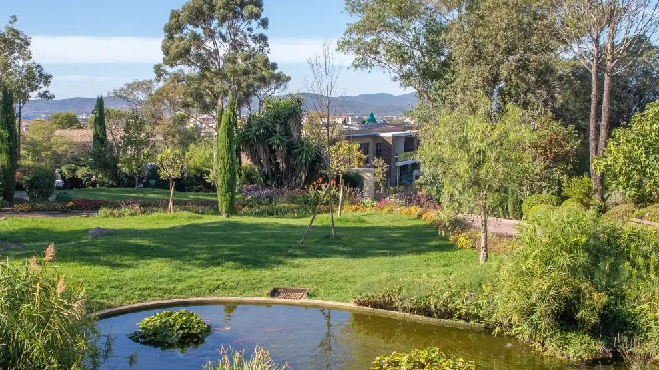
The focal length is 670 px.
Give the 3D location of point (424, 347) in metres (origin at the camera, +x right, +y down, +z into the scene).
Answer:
(1.21, 2.07, 8.53)

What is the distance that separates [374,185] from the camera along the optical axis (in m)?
27.1

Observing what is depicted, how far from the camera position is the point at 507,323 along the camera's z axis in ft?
28.6

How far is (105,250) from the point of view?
12695 mm

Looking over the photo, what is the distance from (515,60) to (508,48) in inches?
18.8

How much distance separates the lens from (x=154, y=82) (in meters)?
49.5

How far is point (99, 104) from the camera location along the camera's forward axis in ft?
102

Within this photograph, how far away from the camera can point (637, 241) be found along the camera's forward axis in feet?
29.8

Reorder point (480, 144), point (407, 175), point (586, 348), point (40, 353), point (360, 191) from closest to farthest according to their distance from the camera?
point (40, 353) → point (586, 348) → point (480, 144) → point (360, 191) → point (407, 175)

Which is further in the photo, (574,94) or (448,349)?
(574,94)

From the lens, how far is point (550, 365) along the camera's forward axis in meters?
7.85

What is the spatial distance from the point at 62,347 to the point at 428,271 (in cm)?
706

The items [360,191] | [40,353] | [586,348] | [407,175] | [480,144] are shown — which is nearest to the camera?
[40,353]

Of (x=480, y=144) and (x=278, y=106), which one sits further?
(x=278, y=106)

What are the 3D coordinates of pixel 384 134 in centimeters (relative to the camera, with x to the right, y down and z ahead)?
(354, -326, 4344)

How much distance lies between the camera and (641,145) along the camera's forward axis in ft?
58.6

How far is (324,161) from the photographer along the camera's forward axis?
25740 mm

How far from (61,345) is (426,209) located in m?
15.2

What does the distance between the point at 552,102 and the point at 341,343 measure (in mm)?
19373

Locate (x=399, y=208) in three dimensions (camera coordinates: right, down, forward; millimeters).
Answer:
(2243, 767, 21659)

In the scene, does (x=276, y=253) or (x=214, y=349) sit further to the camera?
(x=276, y=253)

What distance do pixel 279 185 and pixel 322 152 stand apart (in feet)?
7.12

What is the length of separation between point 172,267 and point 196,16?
3095 cm
